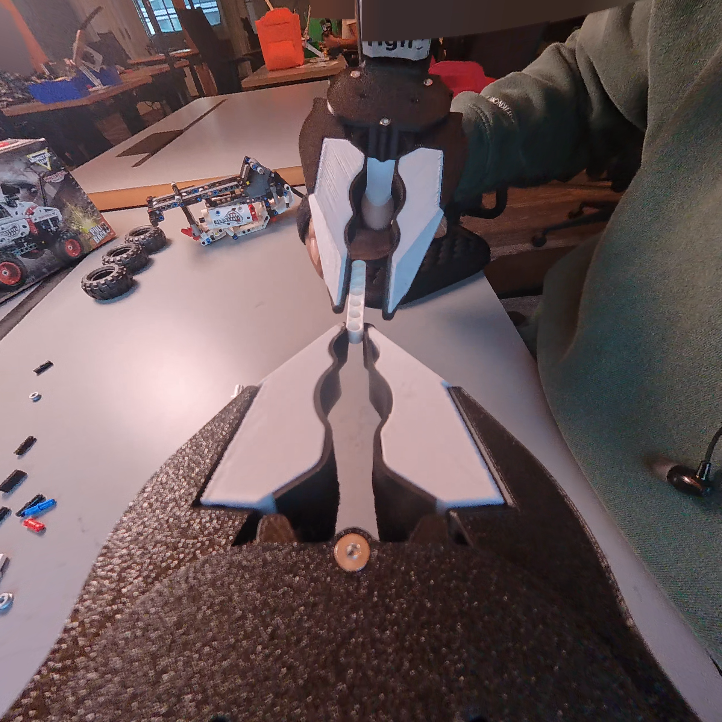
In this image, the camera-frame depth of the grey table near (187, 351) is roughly 31.8 cm.
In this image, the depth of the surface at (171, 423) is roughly 26.0 cm.
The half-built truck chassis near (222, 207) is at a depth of 44.6 cm.
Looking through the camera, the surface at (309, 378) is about 10.0 cm away.
